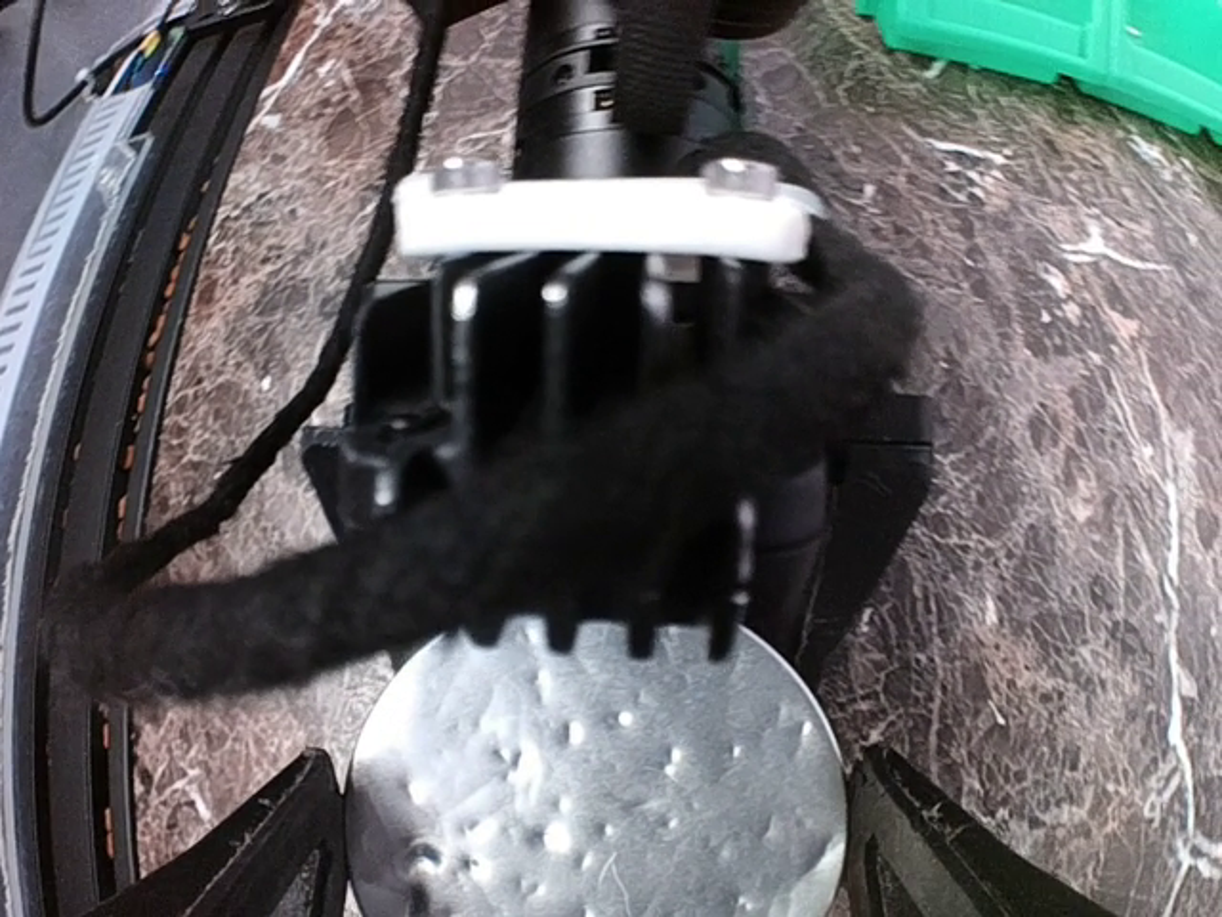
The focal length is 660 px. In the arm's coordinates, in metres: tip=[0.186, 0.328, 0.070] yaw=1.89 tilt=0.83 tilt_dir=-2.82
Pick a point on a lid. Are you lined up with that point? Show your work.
Lid: pixel (596, 791)
Where the gripper would land if lowered straight down: (595, 792)
Offset right in the image ≈ 0.000 m
Offset up in the image ≈ 0.001 m
Image right, in the arm's axes = (cos(yaw), sin(yaw)) = (cos(1.89), sin(1.89)) = (-0.314, 0.949)
Image up, in the arm's axes = (-sin(yaw), cos(yaw)) = (-0.949, -0.314)
Move = offset right * image right + offset up * image up = 0.000 * (-0.314, 0.949) + 0.001 * (-0.949, -0.314) = (-0.001, 0.000) m
New position = tip + move = (0.186, 0.328) + (-0.001, 0.000) = (0.185, 0.328) m
Length of the move = sqrt((-0.001)^2 + 0.000^2) = 0.001 m
Lined up (within 0.02 m)? 0.001 < 0.02, so yes
